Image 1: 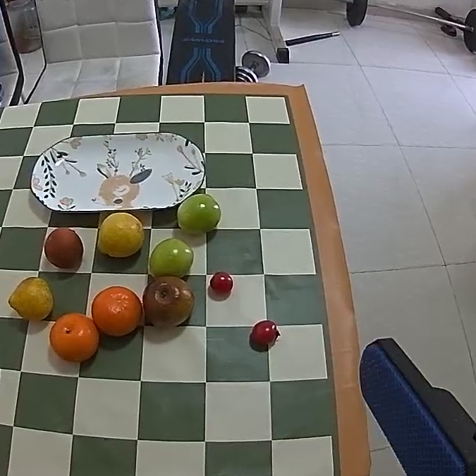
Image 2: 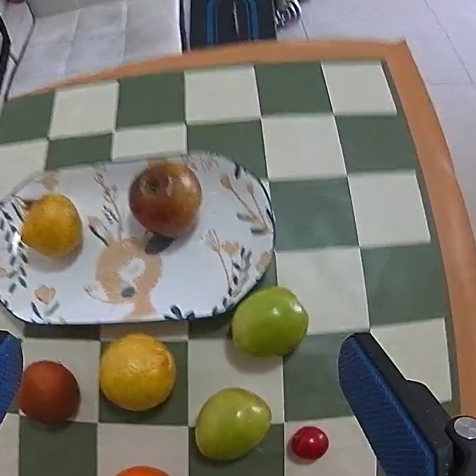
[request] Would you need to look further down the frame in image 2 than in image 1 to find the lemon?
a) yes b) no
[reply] a
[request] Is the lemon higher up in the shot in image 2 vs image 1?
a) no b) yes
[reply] a
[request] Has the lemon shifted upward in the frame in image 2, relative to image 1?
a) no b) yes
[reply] a
